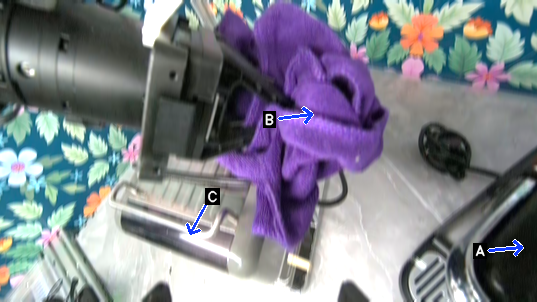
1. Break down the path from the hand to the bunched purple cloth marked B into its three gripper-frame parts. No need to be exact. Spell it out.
Three centimetres right; five centimetres up; seven centimetres forward
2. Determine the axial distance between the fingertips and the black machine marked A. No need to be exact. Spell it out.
Five centimetres
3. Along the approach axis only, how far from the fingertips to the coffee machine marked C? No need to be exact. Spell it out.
Ten centimetres
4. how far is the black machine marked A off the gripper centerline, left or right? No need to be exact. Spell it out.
Eighteen centimetres right
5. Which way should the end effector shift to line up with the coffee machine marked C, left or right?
Left
